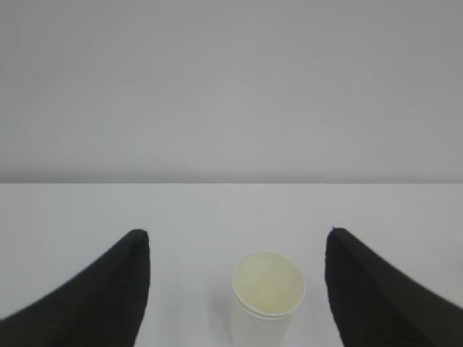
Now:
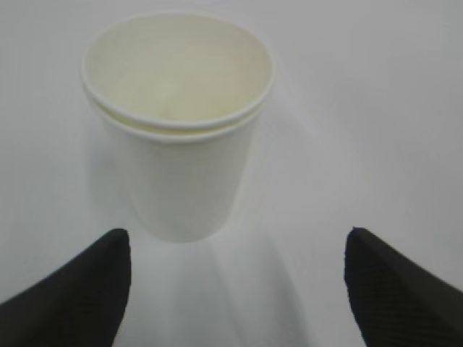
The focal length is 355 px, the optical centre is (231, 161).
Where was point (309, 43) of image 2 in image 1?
hidden
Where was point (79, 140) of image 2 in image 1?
[207, 290]
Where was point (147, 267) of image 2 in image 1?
out of view
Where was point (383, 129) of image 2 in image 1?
hidden
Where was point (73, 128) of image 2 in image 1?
[204, 281]
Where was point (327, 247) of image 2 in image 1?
out of view
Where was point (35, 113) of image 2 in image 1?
[186, 269]
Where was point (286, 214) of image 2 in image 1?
out of view
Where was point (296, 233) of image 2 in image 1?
out of view
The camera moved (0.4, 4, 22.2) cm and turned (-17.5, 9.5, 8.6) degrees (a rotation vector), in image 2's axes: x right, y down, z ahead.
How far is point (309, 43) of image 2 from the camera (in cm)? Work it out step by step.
In image 1: hidden, so can't triangulate
Depth ≈ 31.3 cm
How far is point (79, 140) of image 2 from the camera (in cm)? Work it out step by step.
In image 1: (207, 290)
Lens distortion: small
Without the rotation = (207, 290) rotated by (17.5, -9.5, -8.6) degrees = (161, 184)
Shift in x = 161 - 79 = 82 px
Pixels from centre = 161 - 231 = -70 px
Depth = (focal length * move right - pixels from centre * move ahead) / shift = (355 * 0.4 - (-70) * 22.2) / 82 = (142 - (-1554)) / 82 = 1696 / 82 = 20.7 cm
